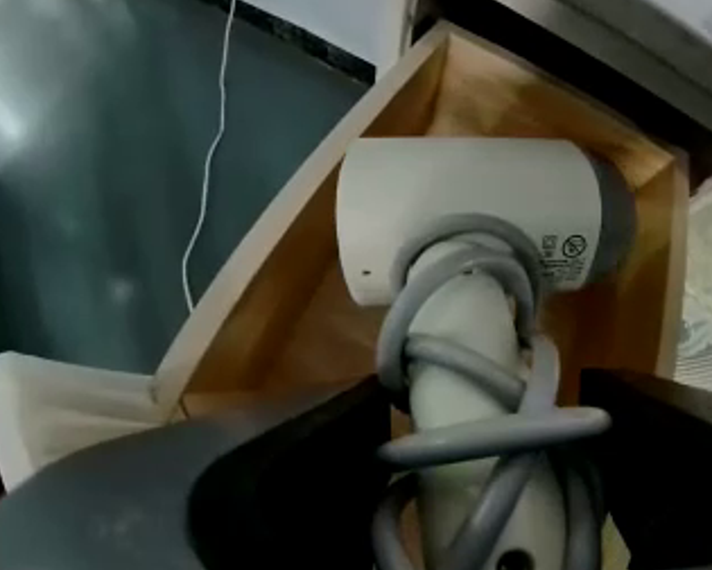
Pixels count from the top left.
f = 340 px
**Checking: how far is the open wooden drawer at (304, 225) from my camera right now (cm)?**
17.9

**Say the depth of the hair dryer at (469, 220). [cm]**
10.5

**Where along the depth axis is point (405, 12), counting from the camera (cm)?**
18.1

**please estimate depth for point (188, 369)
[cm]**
14.7

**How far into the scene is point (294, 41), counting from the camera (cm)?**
101.5

